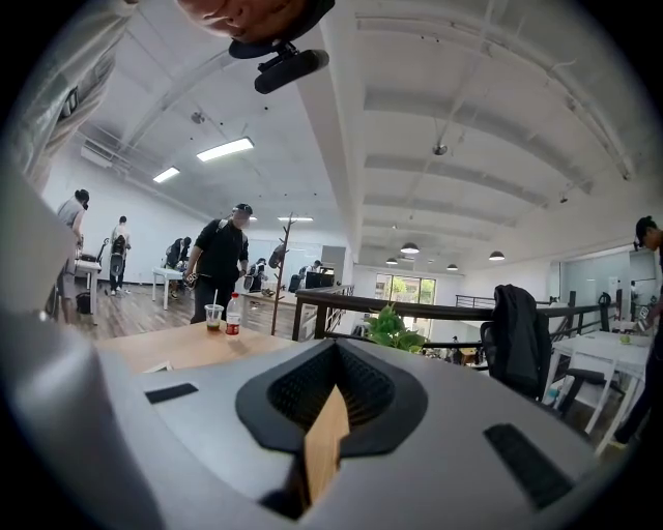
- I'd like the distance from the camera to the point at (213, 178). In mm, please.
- 4084 millimeters
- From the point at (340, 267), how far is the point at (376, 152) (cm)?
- 431.3 centimeters
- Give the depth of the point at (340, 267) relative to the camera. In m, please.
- 6.323 meters
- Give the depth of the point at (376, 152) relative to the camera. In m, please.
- 2.912 meters
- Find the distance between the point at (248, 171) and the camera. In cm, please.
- 382.8 centimeters
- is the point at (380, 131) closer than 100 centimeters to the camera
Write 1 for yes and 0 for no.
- 0
